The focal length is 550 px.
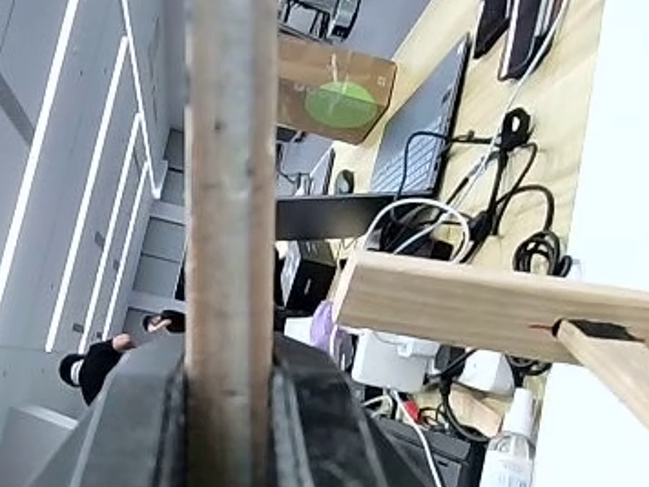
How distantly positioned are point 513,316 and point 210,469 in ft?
0.78

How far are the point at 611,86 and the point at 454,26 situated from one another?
53.2cm

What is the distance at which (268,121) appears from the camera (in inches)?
2.98

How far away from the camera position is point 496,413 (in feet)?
1.78

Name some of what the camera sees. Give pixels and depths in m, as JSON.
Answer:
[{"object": "thin crossbar", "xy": [228, 139], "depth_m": 0.074}]

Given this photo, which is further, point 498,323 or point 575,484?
point 575,484

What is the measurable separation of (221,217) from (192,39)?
0.076ft

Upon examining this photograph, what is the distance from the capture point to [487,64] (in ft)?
2.77

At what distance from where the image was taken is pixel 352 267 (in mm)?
285

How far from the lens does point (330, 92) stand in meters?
1.30

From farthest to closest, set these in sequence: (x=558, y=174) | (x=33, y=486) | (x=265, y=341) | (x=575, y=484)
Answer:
(x=558, y=174)
(x=575, y=484)
(x=265, y=341)
(x=33, y=486)

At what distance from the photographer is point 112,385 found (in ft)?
0.23

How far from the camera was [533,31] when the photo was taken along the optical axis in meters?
0.72

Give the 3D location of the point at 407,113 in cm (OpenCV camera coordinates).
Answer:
(14.7, -23.4, 112.5)

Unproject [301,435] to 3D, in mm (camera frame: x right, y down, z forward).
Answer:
(-2, 23, 65)

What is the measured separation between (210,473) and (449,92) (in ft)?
3.05

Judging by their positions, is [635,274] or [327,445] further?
[635,274]

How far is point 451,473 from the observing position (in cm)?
56.3
